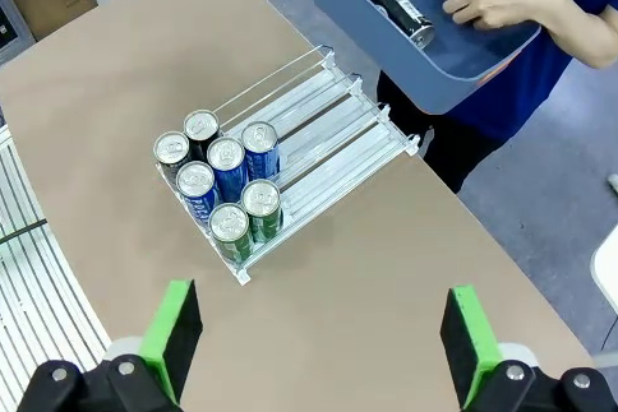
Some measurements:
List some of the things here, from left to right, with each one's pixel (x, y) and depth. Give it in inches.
blue soda can: [195, 181], 23.5 in
blue soda can: [226, 156], 24.3 in
blue soda can: [259, 140], 24.9 in

